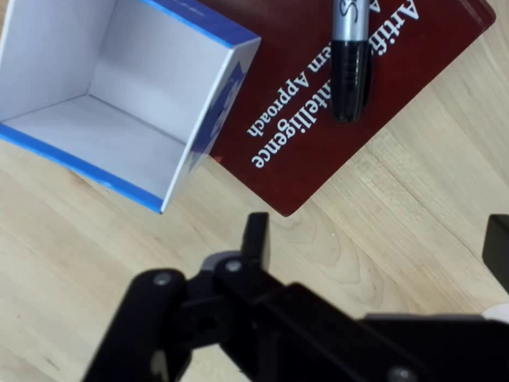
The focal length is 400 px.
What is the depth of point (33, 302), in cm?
38.0
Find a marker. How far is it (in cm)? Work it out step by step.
Pixel: (351, 60)
Endpoints: (330, 55), (371, 55)
Size in pixels = 371 - 330 = 41 px
Real size ≈ 2.4 cm
Depth = focal length * real size / size in pixels = 400 * 2.4 / 41 = 23.4 cm
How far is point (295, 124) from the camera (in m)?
0.275
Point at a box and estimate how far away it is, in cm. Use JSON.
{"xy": [159, 71], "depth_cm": 26.1}
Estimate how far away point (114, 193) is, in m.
0.336
